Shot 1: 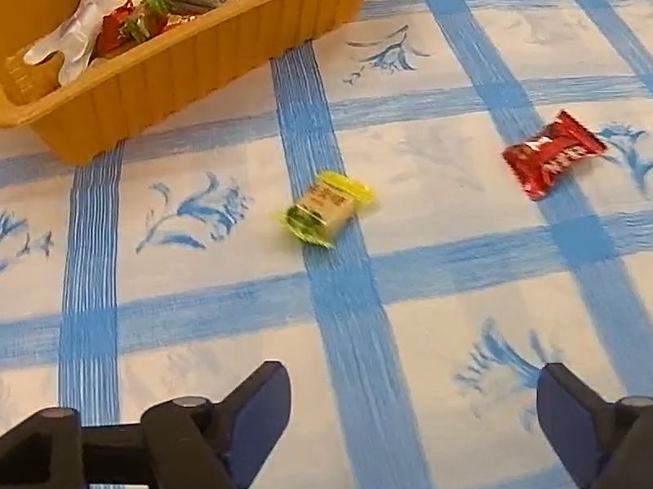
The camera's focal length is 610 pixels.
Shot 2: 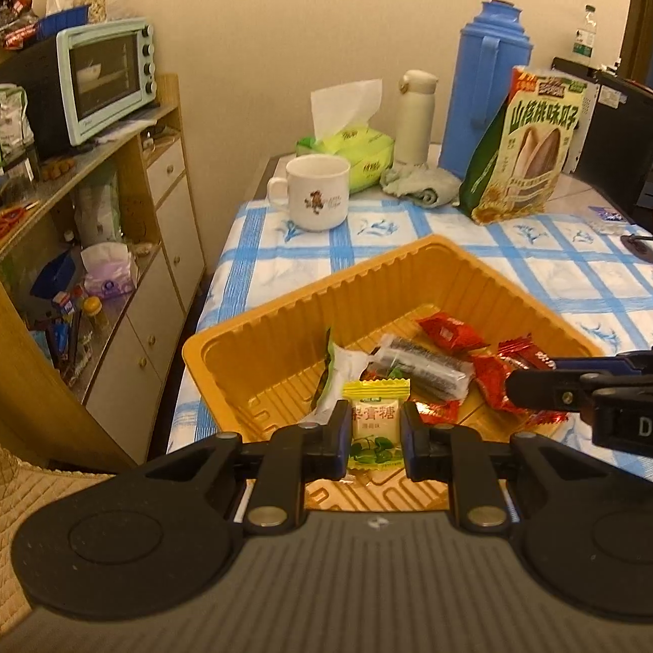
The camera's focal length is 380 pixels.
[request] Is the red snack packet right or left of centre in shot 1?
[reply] Right
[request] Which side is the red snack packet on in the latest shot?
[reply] Right
